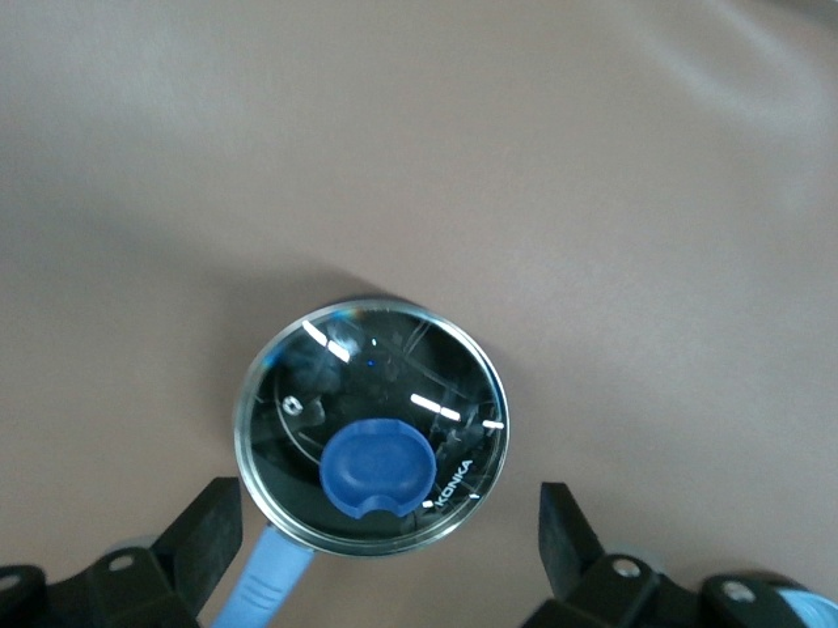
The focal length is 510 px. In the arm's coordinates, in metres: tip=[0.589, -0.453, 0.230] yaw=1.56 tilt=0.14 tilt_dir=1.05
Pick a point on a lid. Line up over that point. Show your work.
Lid: at (373, 431)
Spot straight below the gripper: (375, 370)
Error right in the image ≈ -0.004 m
Error up in the image ≈ -0.010 m
Image right, in the arm's axes = (cos(yaw), sin(yaw)) = (cos(1.56), sin(1.56)) = (0.011, 1.000)
Image up, in the arm's axes = (-sin(yaw), cos(yaw)) = (-1.000, 0.011)
Move = error right × image right + error up × image up = -0.004 × (0.011, 1.000) + (-0.010) × (-1.000, 0.011) = (0.010, -0.004) m
Goal = tip + move = (0.589, -0.453) + (0.010, -0.004) = (0.599, -0.457) m
Distance to move = √(0.010² + (-0.004)²) = 0.011 m
Lined up before the move (within 0.02 m)? 0.011 < 0.02, so yes
